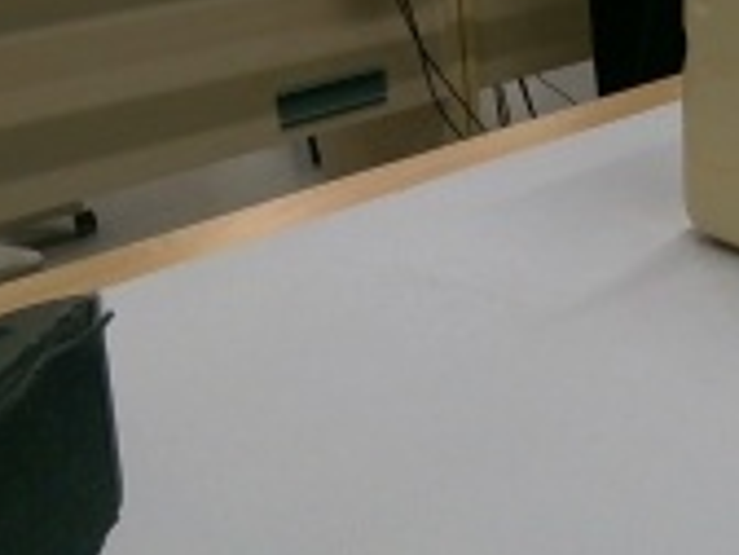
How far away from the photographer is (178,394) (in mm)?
326

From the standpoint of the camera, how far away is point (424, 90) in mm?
1693

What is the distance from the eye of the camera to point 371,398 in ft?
1.010

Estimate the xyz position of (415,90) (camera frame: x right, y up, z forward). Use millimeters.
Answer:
(85, 330, 1683)

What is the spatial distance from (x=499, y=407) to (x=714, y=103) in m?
0.147

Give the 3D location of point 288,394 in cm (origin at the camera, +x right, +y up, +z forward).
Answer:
(-2.6, -3.8, 31.6)

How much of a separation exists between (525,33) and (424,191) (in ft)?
4.392

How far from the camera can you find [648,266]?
1.205ft

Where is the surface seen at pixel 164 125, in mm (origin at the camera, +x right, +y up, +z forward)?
(-306, 231, 1482)

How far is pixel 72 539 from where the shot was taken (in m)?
0.087

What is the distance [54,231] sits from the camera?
2.149m

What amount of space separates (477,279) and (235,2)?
1.192 metres

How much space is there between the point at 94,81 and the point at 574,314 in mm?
1200

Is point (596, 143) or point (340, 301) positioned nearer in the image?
point (340, 301)

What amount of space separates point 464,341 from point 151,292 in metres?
0.143

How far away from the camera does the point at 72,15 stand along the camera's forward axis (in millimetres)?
1359

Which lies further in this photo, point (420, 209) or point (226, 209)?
point (226, 209)

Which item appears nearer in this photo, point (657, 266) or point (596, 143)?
point (657, 266)

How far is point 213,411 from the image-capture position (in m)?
0.313

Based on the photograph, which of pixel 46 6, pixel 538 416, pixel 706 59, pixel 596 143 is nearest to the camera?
pixel 538 416

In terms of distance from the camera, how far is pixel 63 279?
474mm

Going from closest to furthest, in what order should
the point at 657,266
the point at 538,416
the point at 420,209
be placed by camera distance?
the point at 538,416
the point at 657,266
the point at 420,209

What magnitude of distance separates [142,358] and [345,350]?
7.4 centimetres
